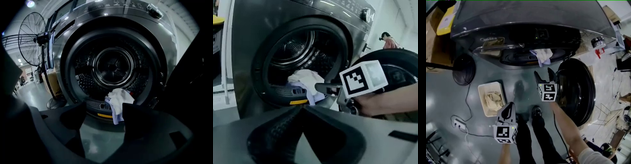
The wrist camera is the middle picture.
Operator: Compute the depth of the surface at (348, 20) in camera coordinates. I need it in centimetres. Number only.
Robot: 31.0
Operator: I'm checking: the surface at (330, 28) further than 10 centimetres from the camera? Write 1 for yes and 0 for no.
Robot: 1
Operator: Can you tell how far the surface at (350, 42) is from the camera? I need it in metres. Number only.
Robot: 0.402
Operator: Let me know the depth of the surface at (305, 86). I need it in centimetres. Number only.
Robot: 51.3
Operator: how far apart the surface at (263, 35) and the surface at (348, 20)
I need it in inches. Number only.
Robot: 12.1
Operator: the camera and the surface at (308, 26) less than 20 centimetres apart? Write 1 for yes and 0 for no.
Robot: 0
